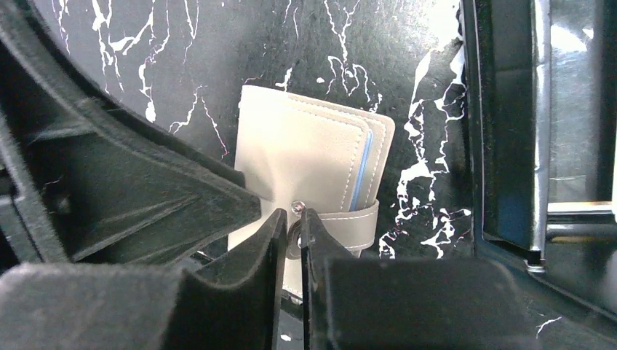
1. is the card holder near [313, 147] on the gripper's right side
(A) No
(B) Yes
(B)
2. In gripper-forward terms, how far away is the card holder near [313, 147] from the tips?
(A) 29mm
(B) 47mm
(A)
